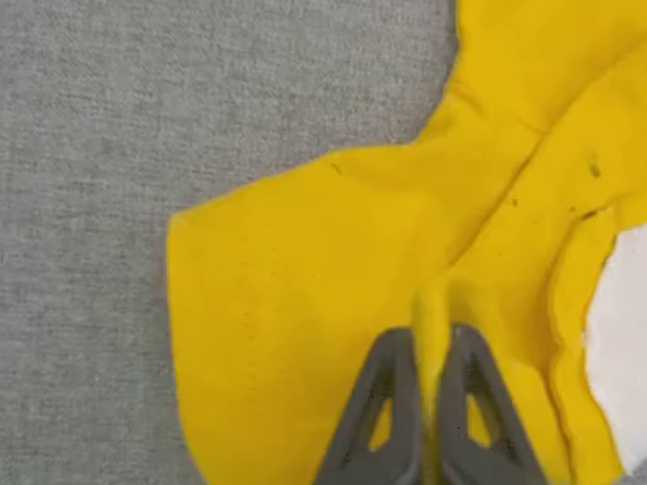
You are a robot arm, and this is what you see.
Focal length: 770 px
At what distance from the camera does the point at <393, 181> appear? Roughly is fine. about 16 cm
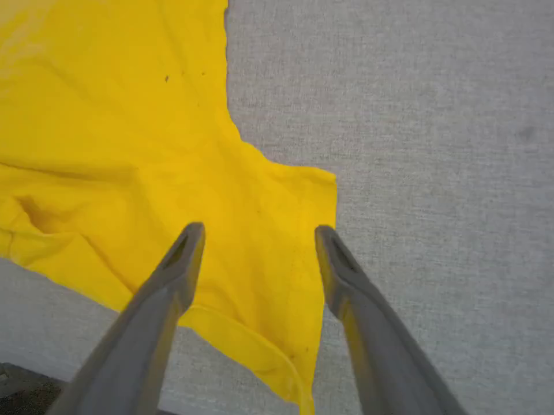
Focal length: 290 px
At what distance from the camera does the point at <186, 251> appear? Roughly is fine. about 9 cm
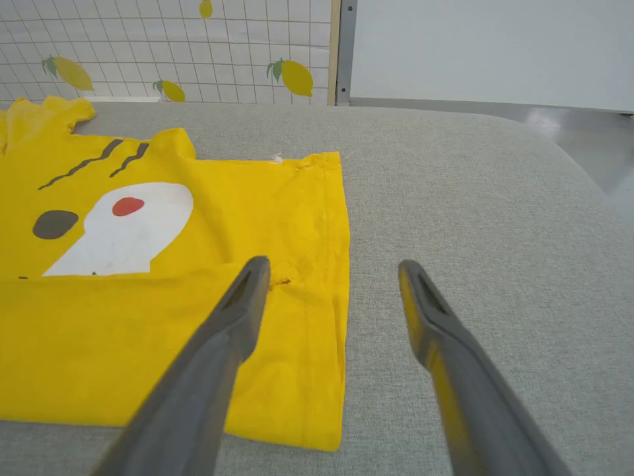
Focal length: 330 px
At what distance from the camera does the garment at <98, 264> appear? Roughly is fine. about 22 cm
